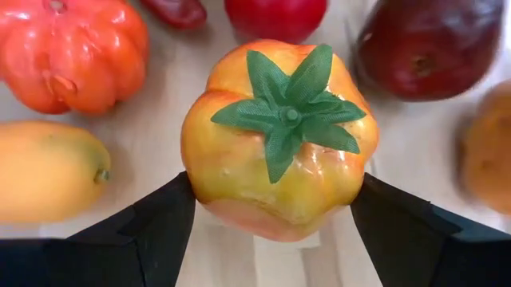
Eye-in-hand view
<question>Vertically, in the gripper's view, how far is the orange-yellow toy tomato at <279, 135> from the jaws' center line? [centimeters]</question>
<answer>Up 2.9 centimetres</answer>
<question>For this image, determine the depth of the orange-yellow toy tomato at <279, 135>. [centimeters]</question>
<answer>8.0 centimetres</answer>
